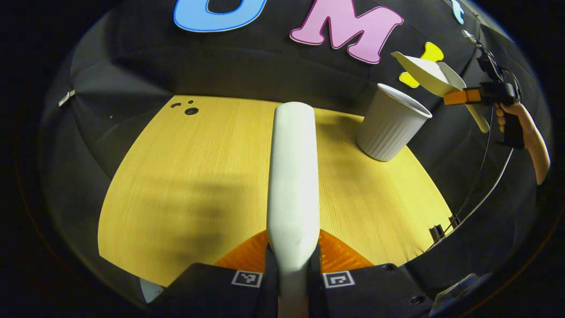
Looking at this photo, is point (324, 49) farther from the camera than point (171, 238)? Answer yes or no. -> Yes.
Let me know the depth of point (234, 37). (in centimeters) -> 39.4 centimeters.
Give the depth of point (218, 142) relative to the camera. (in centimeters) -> 46.8 centimeters.
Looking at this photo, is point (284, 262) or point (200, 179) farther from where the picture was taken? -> Point (200, 179).
